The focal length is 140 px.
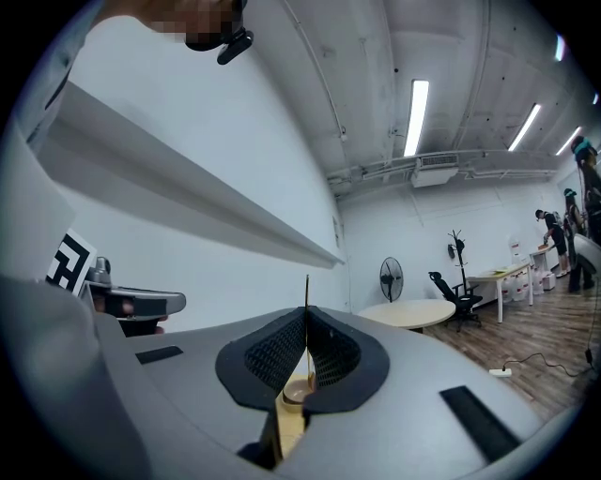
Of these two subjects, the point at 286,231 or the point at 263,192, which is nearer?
the point at 263,192

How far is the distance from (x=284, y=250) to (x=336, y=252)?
50.80 inches

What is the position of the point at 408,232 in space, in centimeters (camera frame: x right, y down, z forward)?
(214.9, -11.0, 249.6)

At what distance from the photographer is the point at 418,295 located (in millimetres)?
2116

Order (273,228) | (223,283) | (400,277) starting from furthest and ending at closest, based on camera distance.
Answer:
(400,277), (273,228), (223,283)

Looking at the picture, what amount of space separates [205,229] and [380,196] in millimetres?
3405

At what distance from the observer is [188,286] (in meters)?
0.376

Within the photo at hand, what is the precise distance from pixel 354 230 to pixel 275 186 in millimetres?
2632

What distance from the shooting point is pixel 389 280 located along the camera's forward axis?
2.241 m

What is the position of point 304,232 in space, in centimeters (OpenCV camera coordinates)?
(0.9, -4.6, 103.0)

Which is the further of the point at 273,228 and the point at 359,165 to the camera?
the point at 359,165

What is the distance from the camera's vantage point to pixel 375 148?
200.4 centimetres

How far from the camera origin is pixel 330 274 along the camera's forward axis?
2115mm

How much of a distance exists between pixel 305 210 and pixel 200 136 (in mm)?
878

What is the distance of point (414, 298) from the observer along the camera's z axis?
7.009 feet

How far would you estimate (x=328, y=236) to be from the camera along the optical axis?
1.741 metres

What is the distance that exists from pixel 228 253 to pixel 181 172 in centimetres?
36.4

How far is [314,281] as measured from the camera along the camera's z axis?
1.481 meters

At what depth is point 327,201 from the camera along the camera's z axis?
2.166 meters

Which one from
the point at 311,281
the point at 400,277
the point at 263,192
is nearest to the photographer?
the point at 263,192

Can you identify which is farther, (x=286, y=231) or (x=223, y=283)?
(x=286, y=231)

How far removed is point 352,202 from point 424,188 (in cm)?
174.0

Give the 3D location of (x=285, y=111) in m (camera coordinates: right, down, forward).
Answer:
(-0.178, -1.298, 1.145)
